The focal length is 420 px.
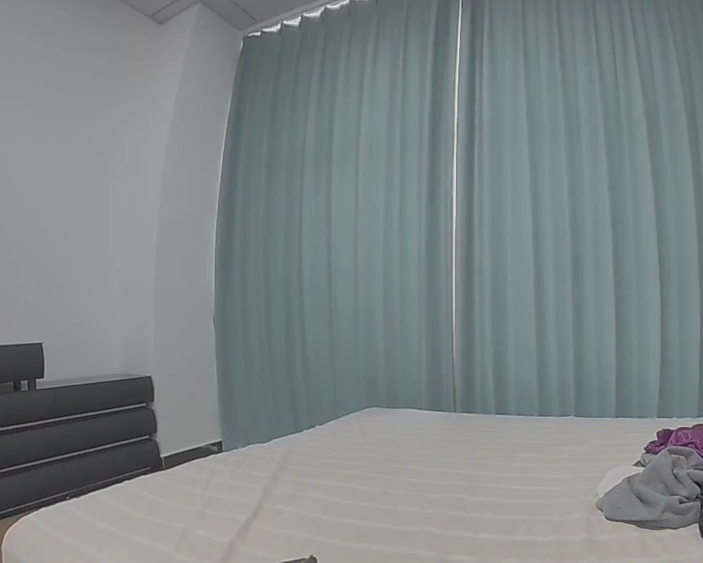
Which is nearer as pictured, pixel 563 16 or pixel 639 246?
pixel 639 246

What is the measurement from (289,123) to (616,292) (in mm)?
2171

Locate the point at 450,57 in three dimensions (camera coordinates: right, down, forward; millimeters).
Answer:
(462, -1245, 2230)

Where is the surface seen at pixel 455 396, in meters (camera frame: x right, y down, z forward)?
(0.485, 0.554, 1.973)

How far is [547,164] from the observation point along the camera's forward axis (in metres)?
1.88

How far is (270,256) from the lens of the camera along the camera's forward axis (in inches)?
105.59

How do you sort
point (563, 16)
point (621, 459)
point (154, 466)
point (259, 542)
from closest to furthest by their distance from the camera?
point (259, 542) < point (621, 459) < point (563, 16) < point (154, 466)

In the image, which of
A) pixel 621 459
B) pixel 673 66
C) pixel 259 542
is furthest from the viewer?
pixel 673 66

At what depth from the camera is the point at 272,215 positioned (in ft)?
8.90

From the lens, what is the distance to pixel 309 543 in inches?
24.13

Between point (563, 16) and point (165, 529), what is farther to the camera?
point (563, 16)

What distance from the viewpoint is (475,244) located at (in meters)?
2.02

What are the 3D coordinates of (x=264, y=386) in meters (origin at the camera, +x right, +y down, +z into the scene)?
(-0.541, 0.612, 2.615)

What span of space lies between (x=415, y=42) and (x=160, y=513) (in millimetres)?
2502

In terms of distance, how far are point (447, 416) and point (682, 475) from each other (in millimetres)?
1131

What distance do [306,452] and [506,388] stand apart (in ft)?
3.60

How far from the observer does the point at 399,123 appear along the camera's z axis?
232.9 cm

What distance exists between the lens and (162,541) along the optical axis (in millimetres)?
642

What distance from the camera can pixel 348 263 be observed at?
238.0 centimetres

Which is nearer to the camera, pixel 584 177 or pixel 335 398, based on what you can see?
pixel 584 177

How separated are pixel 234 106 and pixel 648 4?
2632 mm

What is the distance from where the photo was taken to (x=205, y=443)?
2.68m

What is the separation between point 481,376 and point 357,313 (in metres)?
0.75
